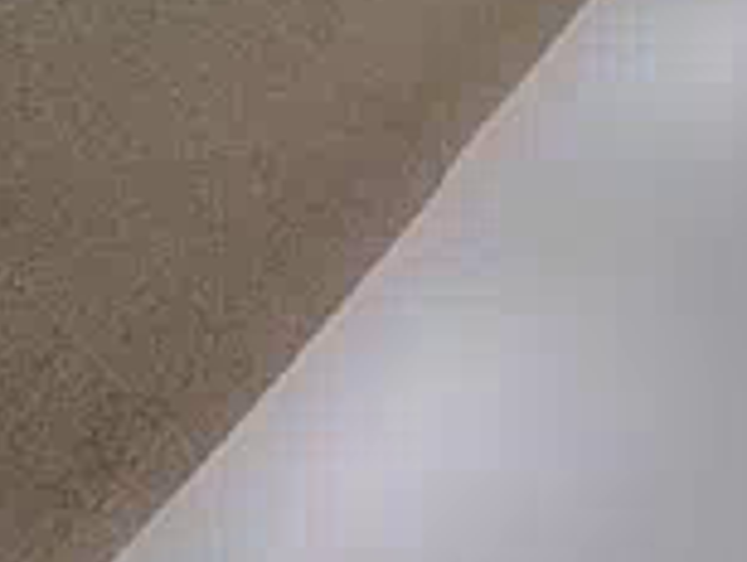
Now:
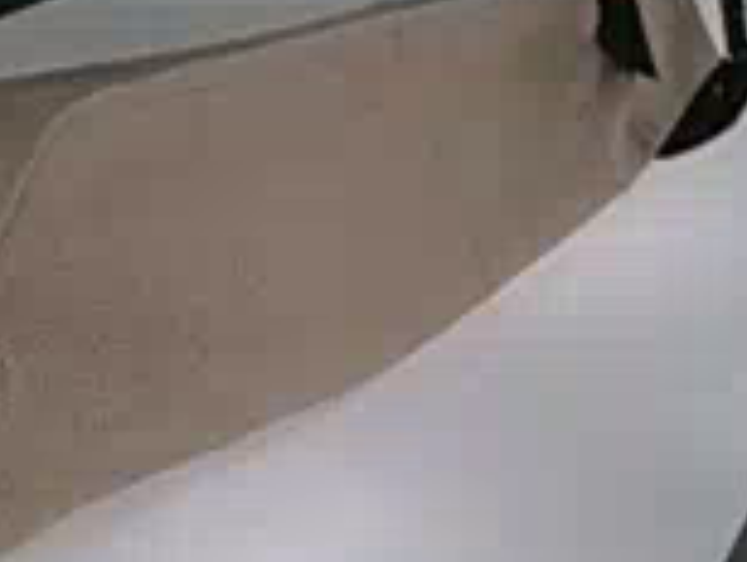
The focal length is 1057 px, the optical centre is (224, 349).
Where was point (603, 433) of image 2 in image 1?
out of view
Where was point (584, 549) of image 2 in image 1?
out of view
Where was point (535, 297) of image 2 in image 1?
out of view
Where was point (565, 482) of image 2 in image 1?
out of view
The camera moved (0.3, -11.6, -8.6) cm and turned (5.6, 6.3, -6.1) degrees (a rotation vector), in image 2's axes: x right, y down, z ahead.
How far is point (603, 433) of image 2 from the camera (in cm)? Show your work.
Same point in image 1: out of view, so can't triangulate
Depth ≈ 72.1 cm
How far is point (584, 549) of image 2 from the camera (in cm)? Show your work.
Same point in image 1: out of view, so can't triangulate
Depth ≈ 69.6 cm
